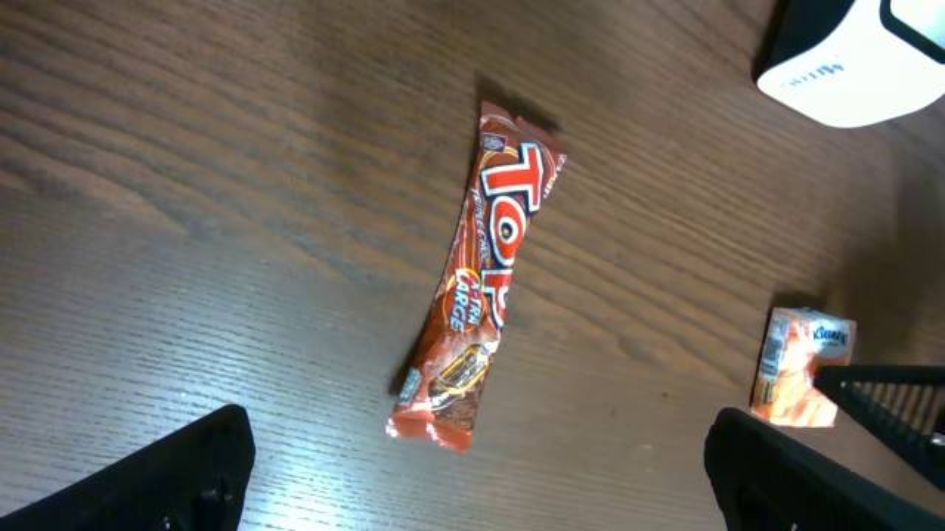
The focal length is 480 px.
[request] Verify: TCP axis passes within 50 mm of the red-and-brown candy bar @ column 476, row 280. (Y/N)
[reply] Y
[request] From this vantage point, how far off is the red-and-brown candy bar @ column 476, row 280, in mm? Use a full sentence.
[reply] The red-and-brown candy bar @ column 476, row 280 lies at roughly 240 mm from the camera.
